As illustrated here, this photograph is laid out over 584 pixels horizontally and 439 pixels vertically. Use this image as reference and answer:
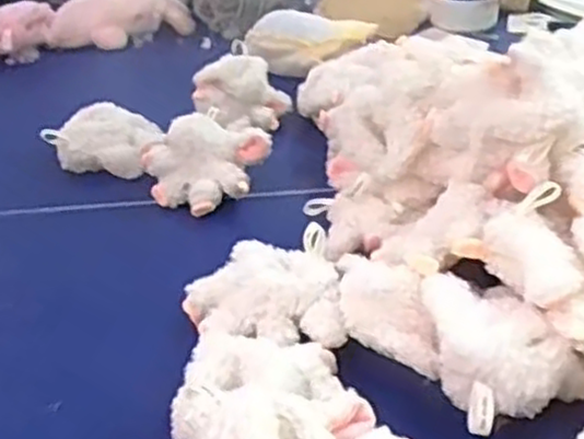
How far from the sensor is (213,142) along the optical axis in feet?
2.610

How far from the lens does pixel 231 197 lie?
0.799m

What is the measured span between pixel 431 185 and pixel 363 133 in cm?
7.4

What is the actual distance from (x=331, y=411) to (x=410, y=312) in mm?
138

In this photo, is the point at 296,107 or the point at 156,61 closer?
the point at 296,107

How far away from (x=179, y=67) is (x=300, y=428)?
2.699 ft

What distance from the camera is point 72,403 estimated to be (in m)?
0.592

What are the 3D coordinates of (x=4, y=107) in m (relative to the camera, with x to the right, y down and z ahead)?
(-0.369, -0.144, 1.017)

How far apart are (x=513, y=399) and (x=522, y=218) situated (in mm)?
131

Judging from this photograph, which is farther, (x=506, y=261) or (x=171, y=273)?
(x=171, y=273)

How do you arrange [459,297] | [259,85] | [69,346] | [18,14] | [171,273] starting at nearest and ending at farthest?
1. [459,297]
2. [69,346]
3. [171,273]
4. [259,85]
5. [18,14]

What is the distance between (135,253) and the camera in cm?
75.0

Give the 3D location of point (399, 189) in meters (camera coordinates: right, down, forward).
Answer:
(0.092, -0.025, 0.706)

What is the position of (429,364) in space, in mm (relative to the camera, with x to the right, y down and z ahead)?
(92, 97, 551)

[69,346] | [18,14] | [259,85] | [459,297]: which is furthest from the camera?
[18,14]

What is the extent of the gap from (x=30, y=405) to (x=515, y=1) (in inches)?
36.65

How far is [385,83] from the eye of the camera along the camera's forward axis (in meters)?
0.676

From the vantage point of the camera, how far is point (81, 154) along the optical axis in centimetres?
84.7

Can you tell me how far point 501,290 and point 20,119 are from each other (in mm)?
658

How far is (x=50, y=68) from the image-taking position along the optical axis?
1.124 m

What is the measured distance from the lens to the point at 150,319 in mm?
684

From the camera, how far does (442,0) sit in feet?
3.908

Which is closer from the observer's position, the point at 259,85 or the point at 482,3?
the point at 259,85
